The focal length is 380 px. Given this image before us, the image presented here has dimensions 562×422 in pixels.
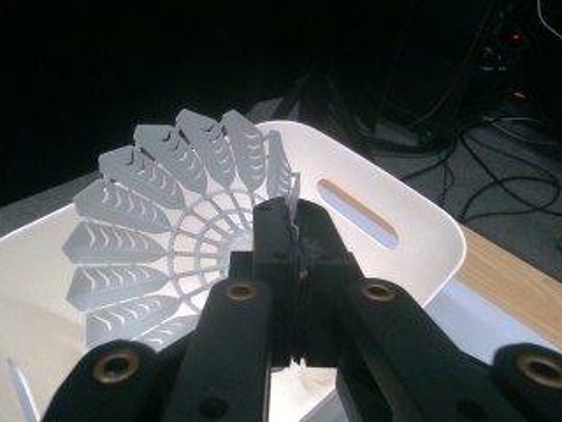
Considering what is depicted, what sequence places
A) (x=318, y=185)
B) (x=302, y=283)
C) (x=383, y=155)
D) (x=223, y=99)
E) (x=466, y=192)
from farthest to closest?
(x=383, y=155) → (x=466, y=192) → (x=223, y=99) → (x=318, y=185) → (x=302, y=283)

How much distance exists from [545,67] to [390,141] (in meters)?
0.604

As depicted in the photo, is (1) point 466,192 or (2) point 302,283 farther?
(1) point 466,192

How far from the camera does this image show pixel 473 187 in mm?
1481

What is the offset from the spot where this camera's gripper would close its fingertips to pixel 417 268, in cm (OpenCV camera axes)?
(9.7, 3.4, 16.7)

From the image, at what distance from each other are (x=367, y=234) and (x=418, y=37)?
1.194 metres

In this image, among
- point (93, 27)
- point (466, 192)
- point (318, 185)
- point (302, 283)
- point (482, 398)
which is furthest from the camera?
point (466, 192)

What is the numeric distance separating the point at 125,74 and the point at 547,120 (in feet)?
5.188

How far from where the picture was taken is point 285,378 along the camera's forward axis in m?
0.309

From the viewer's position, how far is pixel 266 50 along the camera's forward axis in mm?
1309

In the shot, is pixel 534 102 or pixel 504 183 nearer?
pixel 504 183

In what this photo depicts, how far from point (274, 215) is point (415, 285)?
0.208 m

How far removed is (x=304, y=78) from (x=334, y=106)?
165mm

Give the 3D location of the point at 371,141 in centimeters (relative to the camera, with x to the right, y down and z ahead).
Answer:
(35.8, -27.8, 156.2)

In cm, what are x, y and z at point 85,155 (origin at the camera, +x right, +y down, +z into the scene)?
(-56.8, -16.1, 106.2)

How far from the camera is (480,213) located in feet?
4.525

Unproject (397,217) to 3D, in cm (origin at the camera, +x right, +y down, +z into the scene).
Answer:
(8.2, 0.4, 27.9)

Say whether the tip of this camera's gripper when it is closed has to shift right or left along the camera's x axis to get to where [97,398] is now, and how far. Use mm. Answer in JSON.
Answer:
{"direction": "left", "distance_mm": 24}

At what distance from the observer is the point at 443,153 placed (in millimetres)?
1619

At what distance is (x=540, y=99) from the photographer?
5.309ft

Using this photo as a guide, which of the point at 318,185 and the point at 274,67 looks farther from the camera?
the point at 274,67

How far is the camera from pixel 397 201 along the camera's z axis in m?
0.274

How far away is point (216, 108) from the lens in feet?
4.295

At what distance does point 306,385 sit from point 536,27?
1.712 metres

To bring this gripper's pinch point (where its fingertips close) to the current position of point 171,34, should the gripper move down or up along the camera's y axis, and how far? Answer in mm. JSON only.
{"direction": "up", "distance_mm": 501}

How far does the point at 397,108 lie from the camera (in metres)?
1.493

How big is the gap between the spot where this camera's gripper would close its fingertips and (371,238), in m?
0.209
